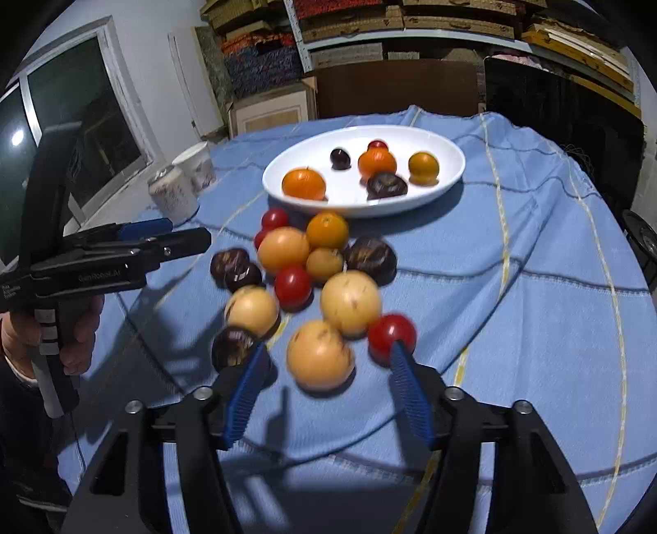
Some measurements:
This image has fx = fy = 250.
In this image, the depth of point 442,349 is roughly 140 millimetres.
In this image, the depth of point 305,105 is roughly 1120 millimetres.
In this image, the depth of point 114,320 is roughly 241 millimetres.
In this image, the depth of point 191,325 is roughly 207 millimetres.
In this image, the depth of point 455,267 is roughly 188 millimetres.
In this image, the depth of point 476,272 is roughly 176 millimetres.
